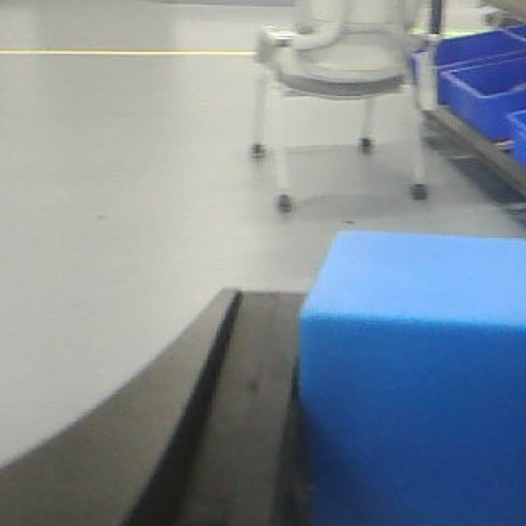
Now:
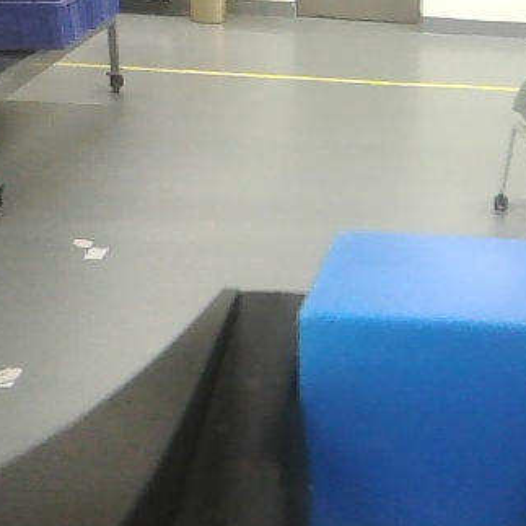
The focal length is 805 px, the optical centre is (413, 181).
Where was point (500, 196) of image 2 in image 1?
[257, 145]
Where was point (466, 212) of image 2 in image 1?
[221, 164]
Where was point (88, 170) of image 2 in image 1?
out of view
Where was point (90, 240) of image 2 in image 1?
out of view
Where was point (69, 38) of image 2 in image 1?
out of view
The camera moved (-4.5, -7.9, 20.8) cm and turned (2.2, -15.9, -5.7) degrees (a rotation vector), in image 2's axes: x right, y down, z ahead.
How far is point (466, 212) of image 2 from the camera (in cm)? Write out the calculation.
In image 1: (221, 164)
Lens distortion: small
Corrected for the turn = (221, 164) rotated by (-2.2, 15.9, 5.7) degrees = (449, 188)
Parallax in y = 188 - 212 = -24 px
Pixels from centre = 188 - 181 = 7 px
Depth = (focal length · move down - pixels from centre · move ahead) / parallax = (805 · (-7.9) - 7 · 20.8) / (-24) = (-6359.5 - 145.6) / (-24) = -6505.1 / (-24) = 271.0 cm
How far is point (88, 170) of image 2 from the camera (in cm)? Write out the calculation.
In image 1: out of view, so can't triangulate
Estimated depth ≈ 279.9 cm
